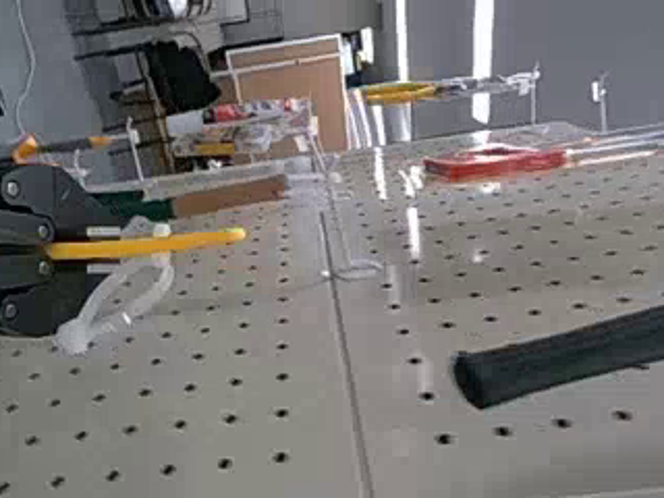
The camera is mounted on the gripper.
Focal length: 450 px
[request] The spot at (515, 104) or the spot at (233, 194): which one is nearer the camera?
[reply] spot at (233, 194)
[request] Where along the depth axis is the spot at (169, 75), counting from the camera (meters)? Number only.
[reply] 2.93
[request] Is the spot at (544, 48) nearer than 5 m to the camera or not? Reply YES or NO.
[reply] YES
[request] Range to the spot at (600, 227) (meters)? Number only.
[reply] 0.40
